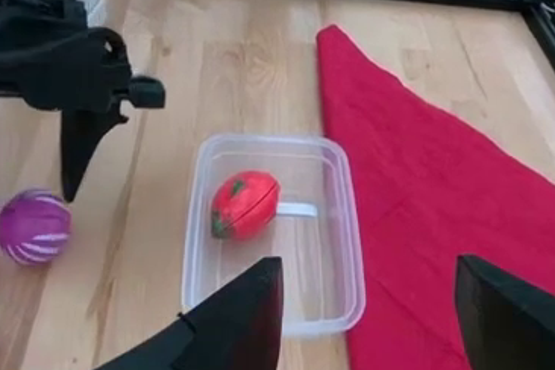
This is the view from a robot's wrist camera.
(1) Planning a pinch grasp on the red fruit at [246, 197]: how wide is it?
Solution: approximately 5.0 centimeters
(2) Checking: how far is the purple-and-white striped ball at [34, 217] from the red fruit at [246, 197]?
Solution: approximately 14.8 centimeters
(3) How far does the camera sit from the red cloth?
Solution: approximately 45.9 centimeters
